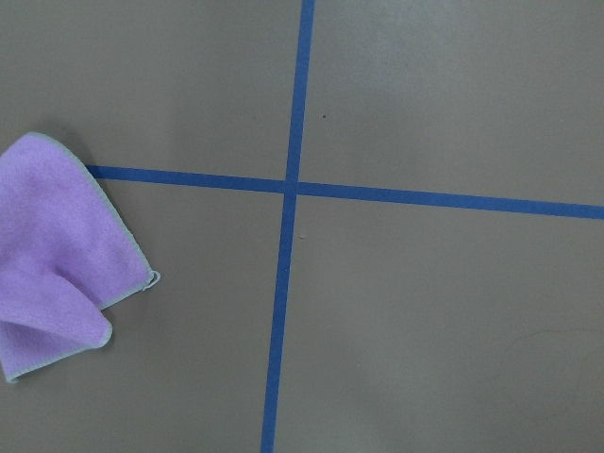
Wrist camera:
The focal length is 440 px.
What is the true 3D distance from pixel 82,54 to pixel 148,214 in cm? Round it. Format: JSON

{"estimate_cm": 14}

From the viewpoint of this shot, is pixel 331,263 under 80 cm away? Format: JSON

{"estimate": true}

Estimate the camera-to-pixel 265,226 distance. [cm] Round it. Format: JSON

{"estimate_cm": 34}

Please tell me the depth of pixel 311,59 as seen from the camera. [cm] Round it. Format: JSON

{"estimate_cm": 33}

